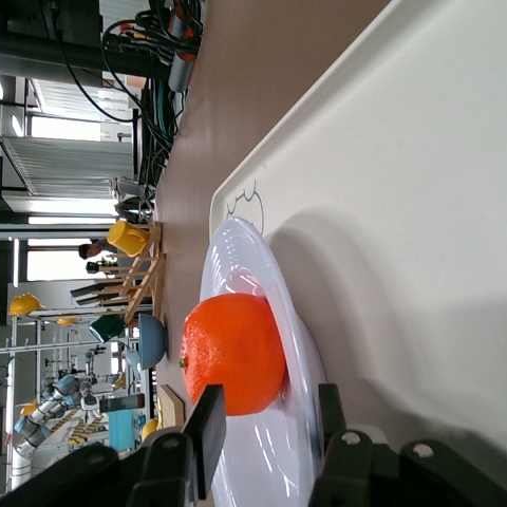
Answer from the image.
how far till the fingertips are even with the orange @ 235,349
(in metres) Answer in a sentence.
Moving straight along its axis, the tool tip reaches the level of the orange @ 235,349 after 0.053 m.
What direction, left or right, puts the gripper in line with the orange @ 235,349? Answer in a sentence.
With respect to the fingers, the orange @ 235,349 is located on the left.
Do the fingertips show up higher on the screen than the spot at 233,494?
Yes.
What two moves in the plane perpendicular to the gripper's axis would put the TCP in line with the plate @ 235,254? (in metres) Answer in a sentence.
The in-plane displacement from the gripper axis to the plate @ 235,254 amounts to 0.027 m left and 0.050 m up.
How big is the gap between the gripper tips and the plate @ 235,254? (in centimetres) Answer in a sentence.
The gap between the jaw tips and the plate @ 235,254 is about 11.2 cm.
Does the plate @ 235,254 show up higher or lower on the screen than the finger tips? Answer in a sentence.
In the picture, the plate @ 235,254 appears higher than the finger tips.
